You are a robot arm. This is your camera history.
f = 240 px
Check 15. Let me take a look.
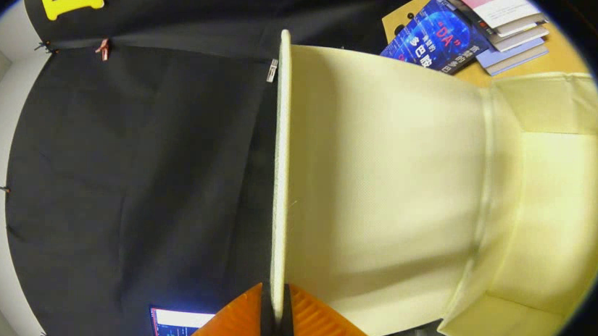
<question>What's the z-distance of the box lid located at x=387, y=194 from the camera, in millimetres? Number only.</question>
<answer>174</answer>
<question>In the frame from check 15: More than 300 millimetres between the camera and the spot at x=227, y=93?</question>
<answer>Yes</answer>
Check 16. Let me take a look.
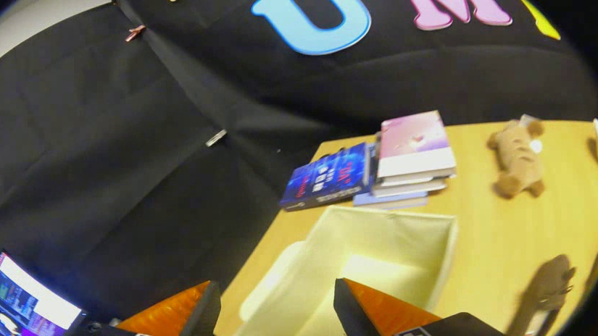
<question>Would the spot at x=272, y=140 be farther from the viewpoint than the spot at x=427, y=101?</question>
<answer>Yes</answer>
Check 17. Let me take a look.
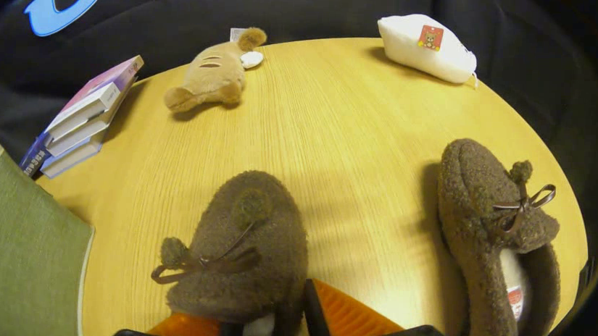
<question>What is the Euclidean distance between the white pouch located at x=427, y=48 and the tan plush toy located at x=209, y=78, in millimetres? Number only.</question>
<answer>340</answer>
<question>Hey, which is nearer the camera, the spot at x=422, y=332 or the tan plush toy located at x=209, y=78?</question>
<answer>spot at x=422, y=332</answer>
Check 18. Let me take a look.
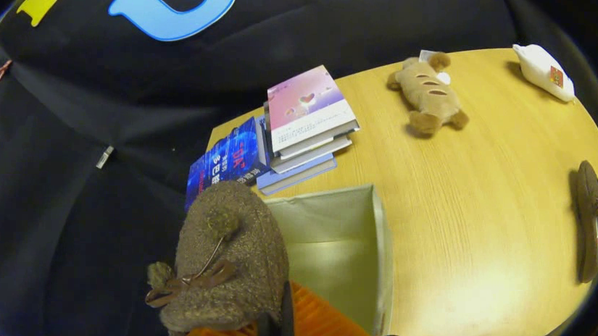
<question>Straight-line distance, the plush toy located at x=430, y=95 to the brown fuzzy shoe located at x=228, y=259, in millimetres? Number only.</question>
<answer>442</answer>
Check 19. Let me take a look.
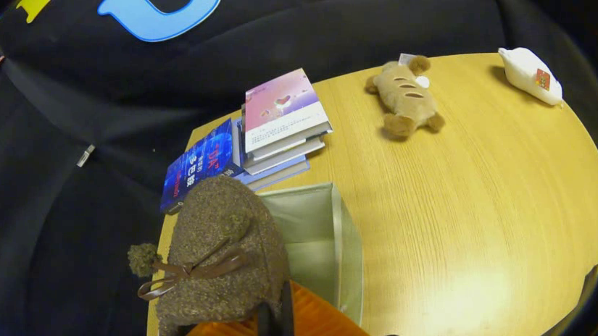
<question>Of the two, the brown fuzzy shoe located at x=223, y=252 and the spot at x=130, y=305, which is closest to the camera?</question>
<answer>brown fuzzy shoe located at x=223, y=252</answer>
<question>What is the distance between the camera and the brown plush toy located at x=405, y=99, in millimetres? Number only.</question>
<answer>398</answer>
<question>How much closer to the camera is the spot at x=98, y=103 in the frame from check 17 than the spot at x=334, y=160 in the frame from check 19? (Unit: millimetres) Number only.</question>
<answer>201</answer>
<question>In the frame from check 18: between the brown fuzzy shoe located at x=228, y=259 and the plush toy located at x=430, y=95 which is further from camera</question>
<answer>plush toy</answer>
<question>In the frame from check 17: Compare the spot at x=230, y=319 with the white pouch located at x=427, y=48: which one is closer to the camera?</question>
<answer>spot at x=230, y=319</answer>
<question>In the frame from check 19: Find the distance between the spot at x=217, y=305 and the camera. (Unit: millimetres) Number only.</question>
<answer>90</answer>
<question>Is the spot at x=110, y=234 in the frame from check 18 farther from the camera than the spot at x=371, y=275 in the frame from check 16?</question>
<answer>Yes</answer>
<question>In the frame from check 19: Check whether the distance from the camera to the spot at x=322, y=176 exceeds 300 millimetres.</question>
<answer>Yes</answer>
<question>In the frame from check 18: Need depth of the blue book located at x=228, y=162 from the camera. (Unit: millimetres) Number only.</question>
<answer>535</answer>
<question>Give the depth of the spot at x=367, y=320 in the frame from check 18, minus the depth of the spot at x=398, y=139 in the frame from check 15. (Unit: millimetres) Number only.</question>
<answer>75</answer>
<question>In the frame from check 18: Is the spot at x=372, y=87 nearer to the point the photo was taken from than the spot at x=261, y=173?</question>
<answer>No</answer>
